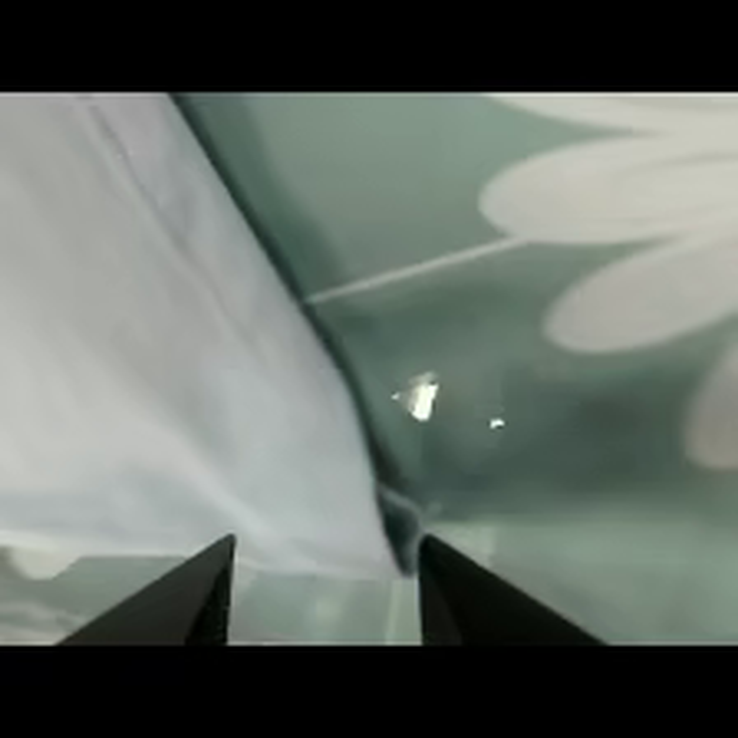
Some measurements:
What is the distance between the camera and the point at (x=222, y=182) in centimeters? Leave out the unit.

15.2

Which of the two, the point at (x=410, y=420) or the point at (x=509, y=350), is further from the camera?

point at (x=410, y=420)

Depth of the point at (x=331, y=209) from the viewer in centimeters? Leave out the unit.

14.4

Work out how far the point at (x=393, y=186) is from the camera's viewpoint. Report lengths in centimeters. Leave out the unit.

13.4

Depth of the point at (x=354, y=209) from the viewer in centimeters? Leave out the unit.

14.2

Now find how far the point at (x=410, y=420) is from the point at (x=354, y=209). Report lengths in centimeters. Leave out the unit.

5.3

need distance the point at (x=393, y=186) to the point at (x=509, y=350)
Report lengths in centimeters. Leave out the unit.

3.9

